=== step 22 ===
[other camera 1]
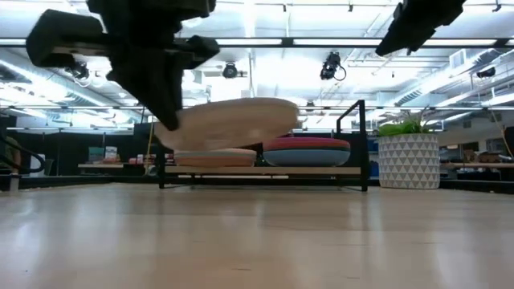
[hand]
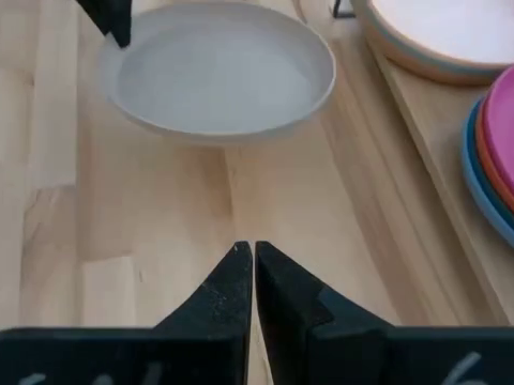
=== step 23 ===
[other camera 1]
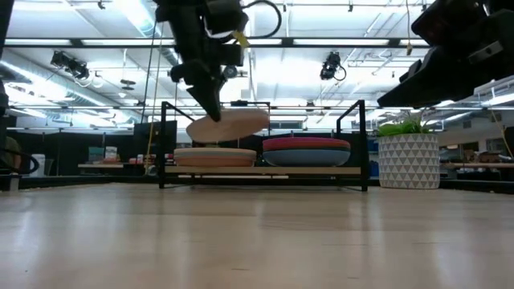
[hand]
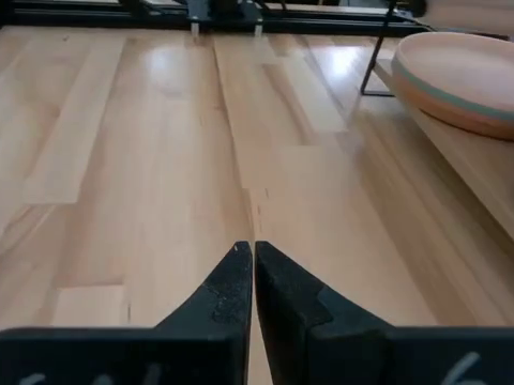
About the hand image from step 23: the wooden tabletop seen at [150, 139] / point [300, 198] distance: 15.7 centimeters
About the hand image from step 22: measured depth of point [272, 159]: 34.2 centimeters
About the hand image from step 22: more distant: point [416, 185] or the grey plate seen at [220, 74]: point [416, 185]
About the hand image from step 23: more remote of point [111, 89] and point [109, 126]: point [111, 89]
